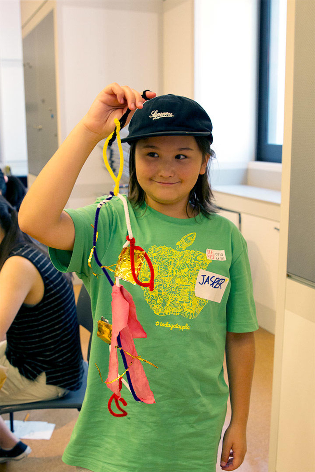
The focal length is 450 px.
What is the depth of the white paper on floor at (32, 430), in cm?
203.3
